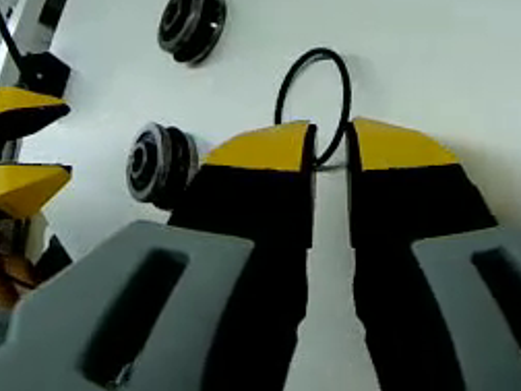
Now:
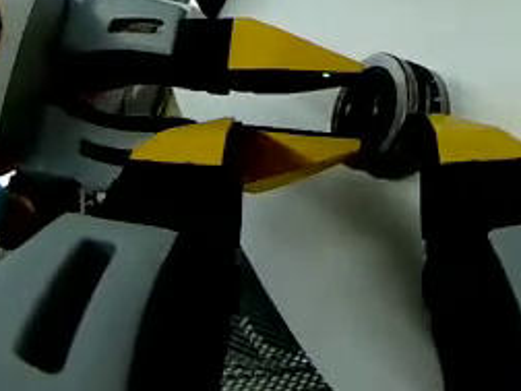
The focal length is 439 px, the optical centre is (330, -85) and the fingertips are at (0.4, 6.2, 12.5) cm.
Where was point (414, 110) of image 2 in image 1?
[166, 156]
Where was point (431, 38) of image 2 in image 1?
[182, 110]
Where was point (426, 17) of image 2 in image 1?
[178, 97]
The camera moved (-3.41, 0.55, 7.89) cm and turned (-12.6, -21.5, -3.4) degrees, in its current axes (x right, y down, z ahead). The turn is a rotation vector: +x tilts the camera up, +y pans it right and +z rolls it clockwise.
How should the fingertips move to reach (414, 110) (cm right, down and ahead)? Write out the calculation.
In image 1: (166, 156)
Lens distortion: too large to triangulate
Depth ≈ 12.2 cm
Right of the camera ≈ 2.5 cm
Down from the camera ≈ 5.9 cm
From the fingertips = (right, down, depth) - fingertips = (2.5, 5.9, 12.2) - (0.4, 6.2, 12.5) = (2.1, -0.3, -0.3) cm
Would closing now pinch that exact spot? maybe
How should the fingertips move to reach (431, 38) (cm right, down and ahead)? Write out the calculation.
In image 1: (182, 110)
Lens distortion: too large to triangulate
Depth ≈ 15.3 cm
Right of the camera ≈ 3.7 cm
Down from the camera ≈ 4.5 cm
From the fingertips = (right, down, depth) - fingertips = (3.7, 4.5, 15.3) - (0.4, 6.2, 12.5) = (3.3, -1.7, 2.8) cm
Would closing now pinch that exact spot? no
